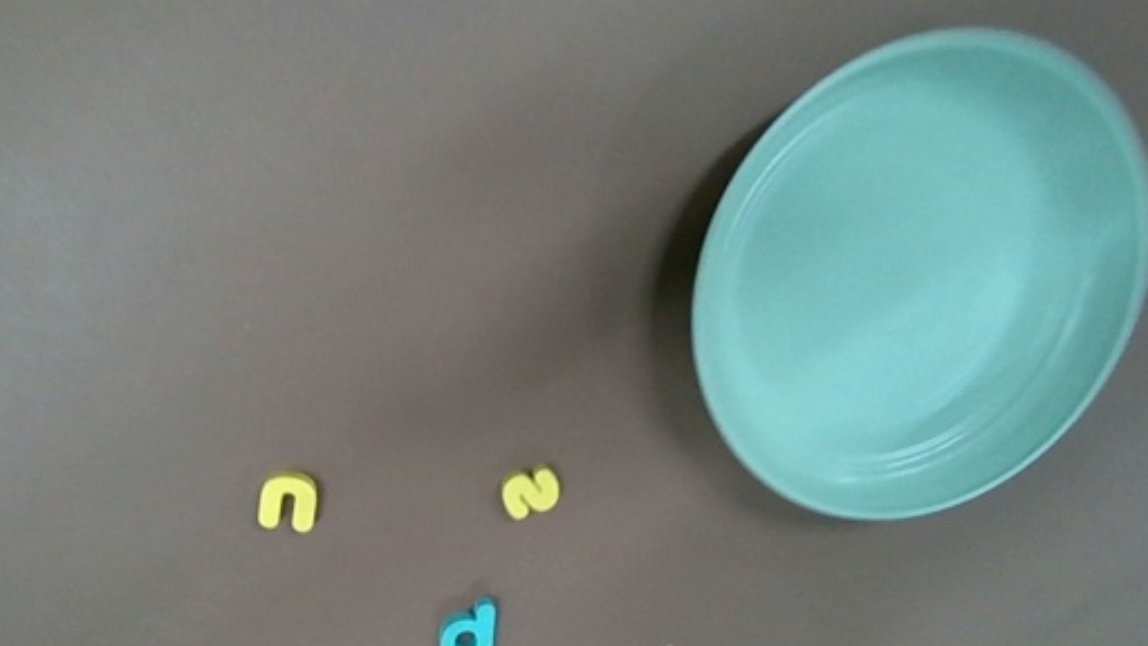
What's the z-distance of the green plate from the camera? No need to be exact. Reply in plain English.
Its depth is about 37 cm.

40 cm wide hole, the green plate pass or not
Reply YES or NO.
YES

